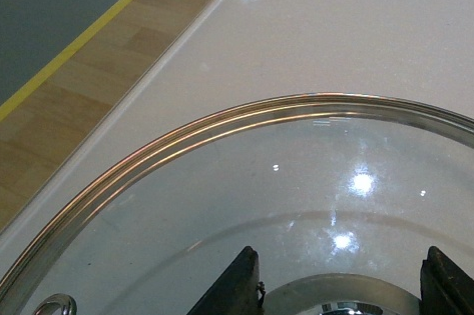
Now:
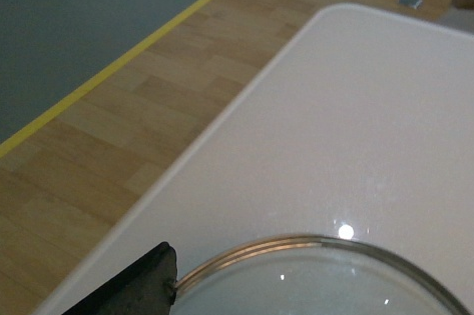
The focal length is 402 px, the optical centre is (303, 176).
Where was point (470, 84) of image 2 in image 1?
out of view
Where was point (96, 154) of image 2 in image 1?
[92, 115]
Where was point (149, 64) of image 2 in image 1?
[139, 15]
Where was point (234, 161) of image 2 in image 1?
[220, 67]
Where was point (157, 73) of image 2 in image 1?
[149, 24]
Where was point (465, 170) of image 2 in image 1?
out of view
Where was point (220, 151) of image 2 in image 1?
[200, 57]
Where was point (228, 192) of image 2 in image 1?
[213, 106]
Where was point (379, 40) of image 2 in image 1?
out of view
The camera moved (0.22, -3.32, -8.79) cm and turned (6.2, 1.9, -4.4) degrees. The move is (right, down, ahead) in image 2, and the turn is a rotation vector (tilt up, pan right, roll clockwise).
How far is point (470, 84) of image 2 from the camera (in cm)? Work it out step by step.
In image 1: out of view, so can't triangulate
Estimated depth ≈ 43.0 cm
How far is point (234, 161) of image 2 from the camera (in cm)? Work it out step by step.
In image 1: (220, 67)
Lens distortion: small
Corrected for the turn = (220, 67) rotated by (-6.2, -1.9, 4.4) degrees = (215, 106)
Shift in y = 106 − 161 = -55 px
Pixels from centre = 106 − 176 = -70 px
Depth = (focal length × move down − pixels from centre × move ahead) / shift = (402 × (-3.32) − (-70) × (-8.79)) / (-55) = (-1334.64 − 615.3) / (-55) = -1949.94 / (-55) = 35.5 cm
